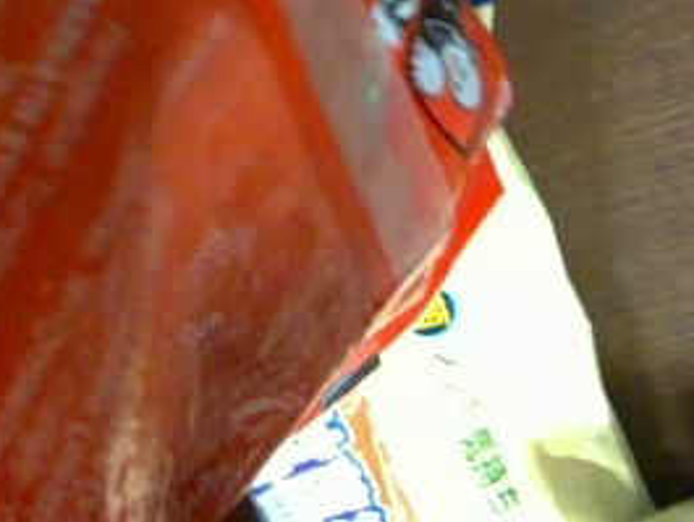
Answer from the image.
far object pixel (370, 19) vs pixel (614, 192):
Pixel (614, 192).
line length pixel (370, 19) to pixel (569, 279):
12.6 cm.
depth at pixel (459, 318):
18.6 cm.
